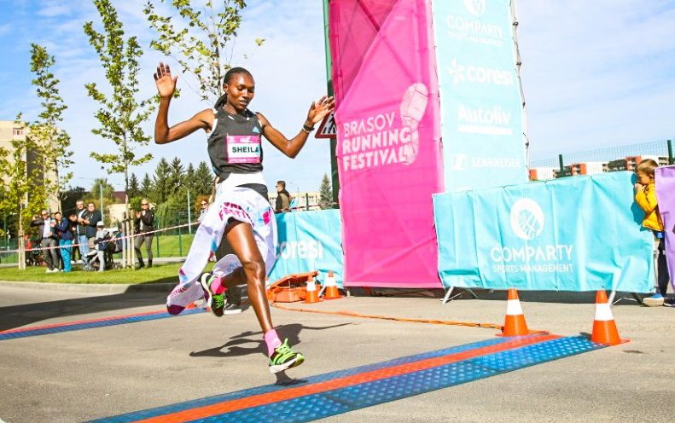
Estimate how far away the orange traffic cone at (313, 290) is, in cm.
1047.7
